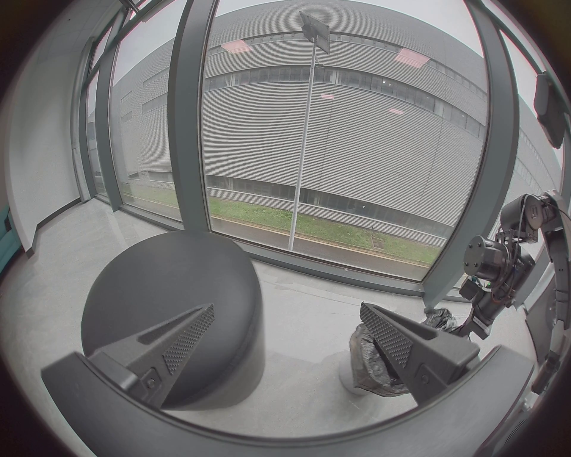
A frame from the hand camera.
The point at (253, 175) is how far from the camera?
56.1 cm.
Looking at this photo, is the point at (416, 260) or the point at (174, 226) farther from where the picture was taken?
The point at (174, 226).
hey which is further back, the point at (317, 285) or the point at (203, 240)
The point at (317, 285).
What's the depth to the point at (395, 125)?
35.1 cm.
